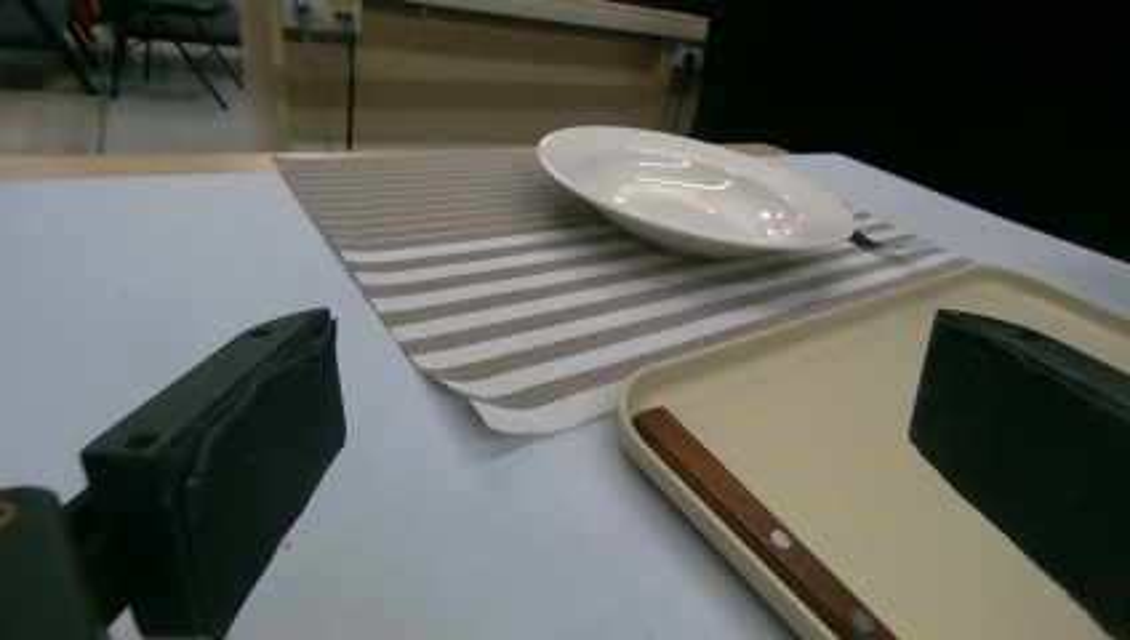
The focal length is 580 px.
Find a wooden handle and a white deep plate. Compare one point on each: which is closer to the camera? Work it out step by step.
Wooden handle: at (707, 478), depth ≈ 18.3 cm
White deep plate: at (696, 196), depth ≈ 44.6 cm
Comparison: 18.3 < 44.6
Closer: wooden handle
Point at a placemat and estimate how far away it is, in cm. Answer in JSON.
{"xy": [531, 302], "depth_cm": 28.3}
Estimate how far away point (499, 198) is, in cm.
39.3
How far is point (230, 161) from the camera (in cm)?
39.0
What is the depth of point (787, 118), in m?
1.446
